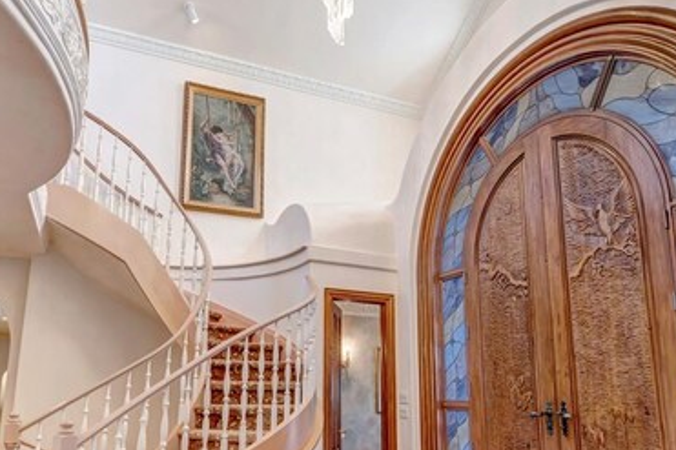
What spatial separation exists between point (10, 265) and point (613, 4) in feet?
17.5

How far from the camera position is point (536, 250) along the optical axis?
3.63 m

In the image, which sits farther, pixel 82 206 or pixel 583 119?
pixel 82 206

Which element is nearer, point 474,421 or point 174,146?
point 474,421

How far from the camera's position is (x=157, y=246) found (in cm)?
526

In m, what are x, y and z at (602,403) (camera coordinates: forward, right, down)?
(3.03, 1.52, 1.04)

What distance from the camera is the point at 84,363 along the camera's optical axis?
499 cm

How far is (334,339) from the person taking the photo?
4610 millimetres

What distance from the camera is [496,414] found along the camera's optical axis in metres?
3.69

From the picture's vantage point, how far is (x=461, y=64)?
4632 millimetres

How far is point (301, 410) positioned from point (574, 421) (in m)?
1.68

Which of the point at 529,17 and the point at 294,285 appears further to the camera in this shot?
the point at 294,285

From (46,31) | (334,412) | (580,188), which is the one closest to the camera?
(46,31)

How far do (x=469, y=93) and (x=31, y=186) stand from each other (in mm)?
3287

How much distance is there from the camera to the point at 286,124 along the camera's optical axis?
706 cm

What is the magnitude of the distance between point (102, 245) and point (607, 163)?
12.4ft

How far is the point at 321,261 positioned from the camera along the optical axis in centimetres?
469

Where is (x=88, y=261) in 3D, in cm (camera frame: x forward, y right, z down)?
(486, -233, 35)

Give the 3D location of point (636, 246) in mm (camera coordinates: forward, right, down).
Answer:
(3035, 1651, 137)

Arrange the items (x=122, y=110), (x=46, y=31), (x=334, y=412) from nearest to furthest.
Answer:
(x=46, y=31)
(x=334, y=412)
(x=122, y=110)

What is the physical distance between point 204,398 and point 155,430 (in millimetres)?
1736

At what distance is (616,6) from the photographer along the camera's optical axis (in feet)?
10.8

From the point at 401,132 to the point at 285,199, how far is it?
2.17 meters
